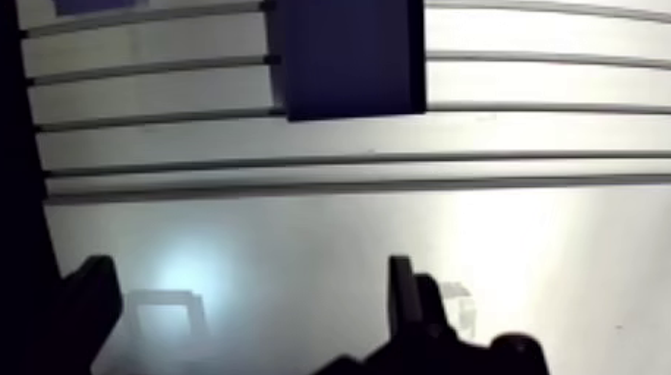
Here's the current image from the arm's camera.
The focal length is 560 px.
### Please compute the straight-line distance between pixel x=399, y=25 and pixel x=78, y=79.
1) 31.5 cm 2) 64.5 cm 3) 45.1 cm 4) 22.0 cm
1

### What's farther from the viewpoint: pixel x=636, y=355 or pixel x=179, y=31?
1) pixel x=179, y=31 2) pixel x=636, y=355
2

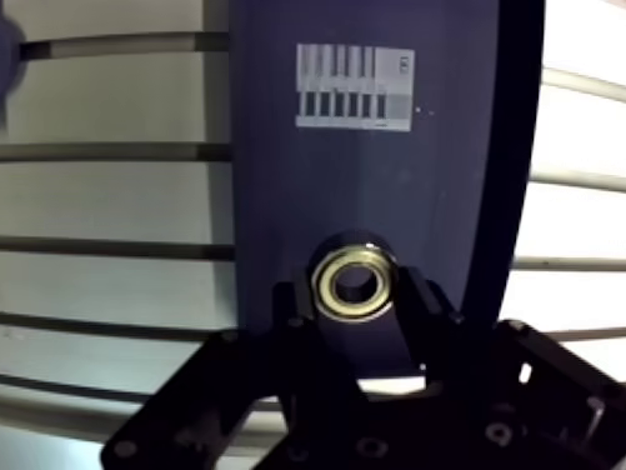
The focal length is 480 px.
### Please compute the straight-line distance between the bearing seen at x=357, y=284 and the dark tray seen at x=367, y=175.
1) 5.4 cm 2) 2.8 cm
1

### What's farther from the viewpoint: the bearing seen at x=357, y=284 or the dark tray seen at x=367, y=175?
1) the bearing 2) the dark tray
2

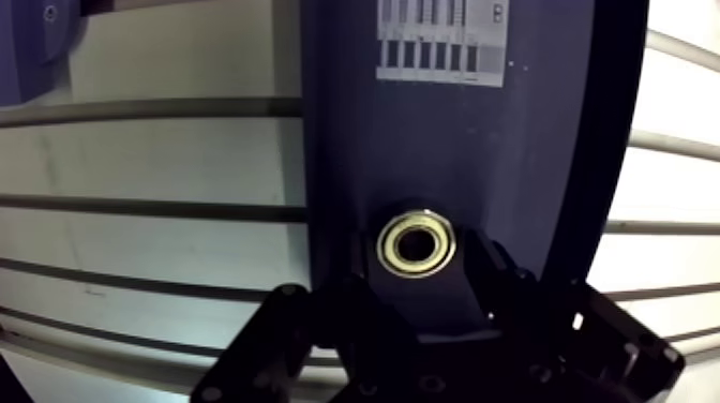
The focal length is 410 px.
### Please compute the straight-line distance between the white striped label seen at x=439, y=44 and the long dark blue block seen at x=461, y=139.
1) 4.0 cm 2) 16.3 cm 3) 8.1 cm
1

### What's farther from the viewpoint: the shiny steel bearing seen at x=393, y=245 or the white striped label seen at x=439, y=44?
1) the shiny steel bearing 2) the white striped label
1

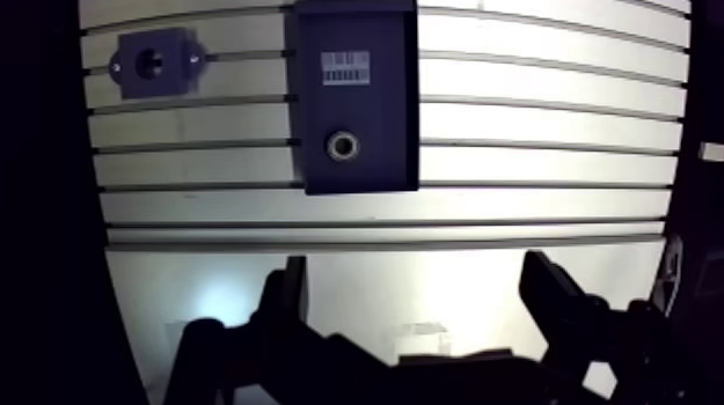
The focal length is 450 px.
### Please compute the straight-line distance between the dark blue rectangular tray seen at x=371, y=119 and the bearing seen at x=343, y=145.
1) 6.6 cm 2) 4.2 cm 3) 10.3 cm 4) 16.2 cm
2

